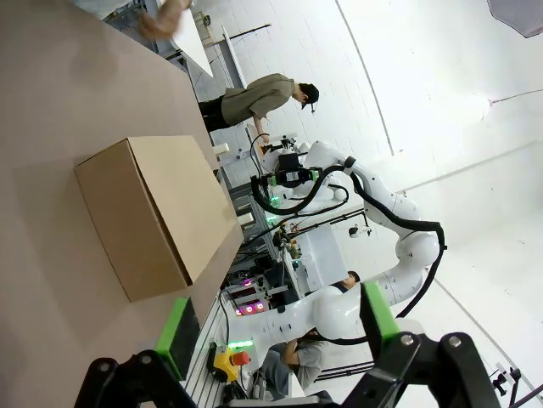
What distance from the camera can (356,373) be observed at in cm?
281.8

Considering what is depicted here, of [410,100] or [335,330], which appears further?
[410,100]

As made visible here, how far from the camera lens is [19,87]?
0.224 m

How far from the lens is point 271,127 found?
3.954m

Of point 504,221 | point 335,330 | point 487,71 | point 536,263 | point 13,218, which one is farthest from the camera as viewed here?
point 504,221

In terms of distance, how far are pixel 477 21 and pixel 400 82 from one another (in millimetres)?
1566

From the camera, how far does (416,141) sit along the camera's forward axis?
3.799 m

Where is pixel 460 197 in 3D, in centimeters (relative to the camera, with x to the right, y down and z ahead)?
(276.4, -16.3, 394.8)

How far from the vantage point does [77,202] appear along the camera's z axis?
0.297 m

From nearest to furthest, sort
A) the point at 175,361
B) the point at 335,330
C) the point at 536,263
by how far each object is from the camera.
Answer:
the point at 175,361 < the point at 335,330 < the point at 536,263

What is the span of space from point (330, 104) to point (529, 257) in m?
3.436

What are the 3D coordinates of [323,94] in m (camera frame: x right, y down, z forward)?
(0.669, -1.470, 3.769)

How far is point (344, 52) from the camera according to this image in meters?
3.539

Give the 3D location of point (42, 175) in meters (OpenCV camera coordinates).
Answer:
(-0.230, -0.033, 0.249)

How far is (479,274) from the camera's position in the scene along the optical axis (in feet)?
10.915

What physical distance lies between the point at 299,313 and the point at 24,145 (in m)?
0.826

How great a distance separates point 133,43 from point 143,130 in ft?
0.718

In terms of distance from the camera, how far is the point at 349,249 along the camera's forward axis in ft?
11.188

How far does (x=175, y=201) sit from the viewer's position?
0.355 metres

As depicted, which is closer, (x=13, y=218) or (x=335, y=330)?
(x=13, y=218)

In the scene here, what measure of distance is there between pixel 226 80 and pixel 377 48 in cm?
198.0

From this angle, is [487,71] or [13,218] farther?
[487,71]

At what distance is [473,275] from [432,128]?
6.678 feet
